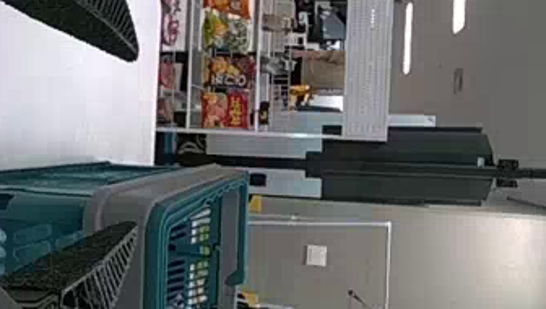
**Question:** Give the depth of the basket at (121, 197) relative to the camera. Report lengths in metres.
**Answer:** 0.25 metres

**Question:** Judge whether the spot at (80, 80) lies more than 0.3 metres away from the camera. Yes or no?
**Answer:** yes

**Question:** Along the optical axis, what's the offset from the spot at (275, 265) to the spot at (507, 195)? Report lengths in metres.
**Answer:** 0.46 metres

**Question:** Tell me the distance between the camera and the spot at (330, 215). Report lengths in metres.
**Answer:** 2.25 metres

**Question:** Does the spot at (225, 272) appear closer to the camera than the spot at (127, 137) in this picture? Yes or no?
**Answer:** yes

